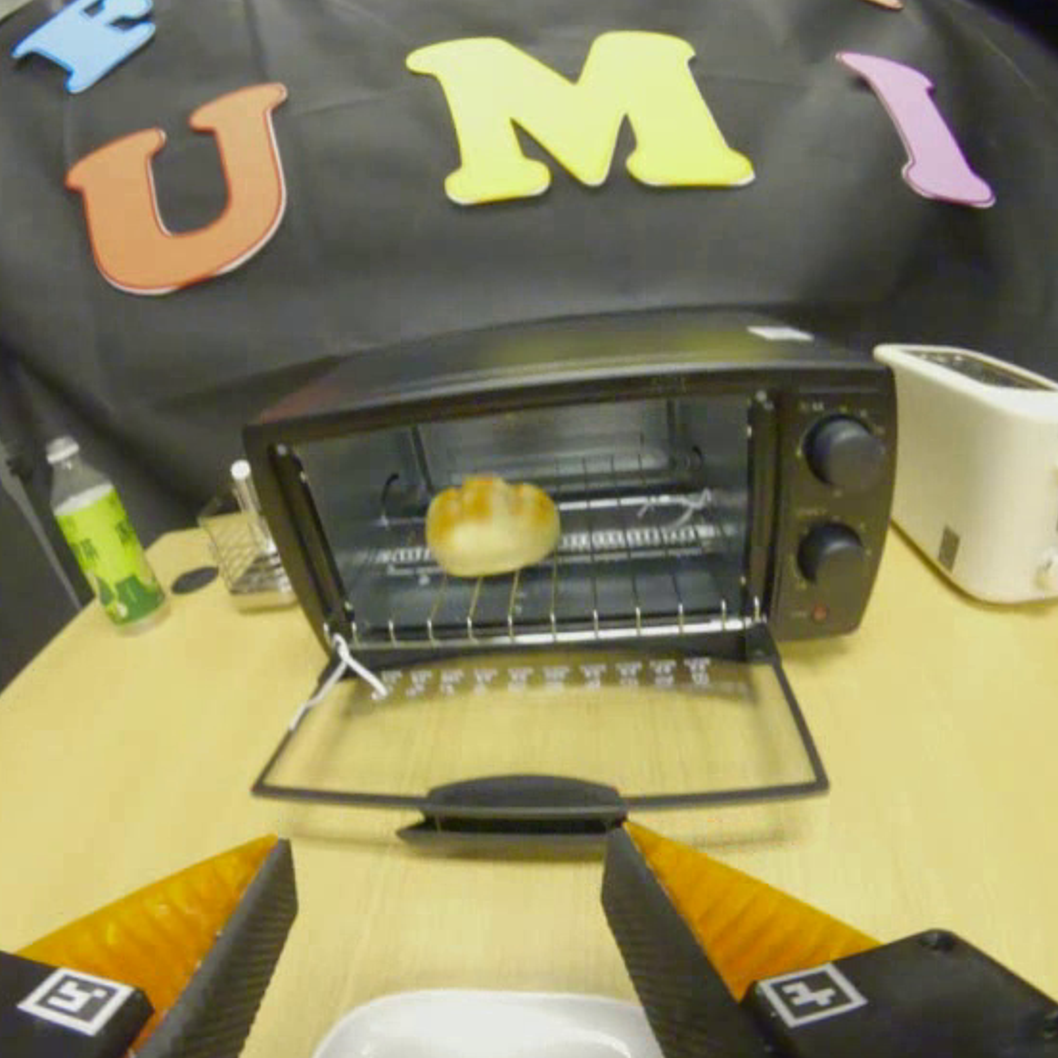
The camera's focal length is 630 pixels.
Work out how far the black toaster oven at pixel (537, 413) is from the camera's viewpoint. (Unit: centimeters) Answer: 26.7 centimeters
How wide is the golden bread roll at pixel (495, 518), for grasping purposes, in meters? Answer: 0.072 meters
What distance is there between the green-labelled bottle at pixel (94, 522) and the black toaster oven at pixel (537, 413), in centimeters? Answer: 38.8 centimeters
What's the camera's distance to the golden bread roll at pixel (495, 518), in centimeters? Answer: 32.8 centimeters
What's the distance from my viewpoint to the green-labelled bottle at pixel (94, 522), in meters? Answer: 0.462 meters
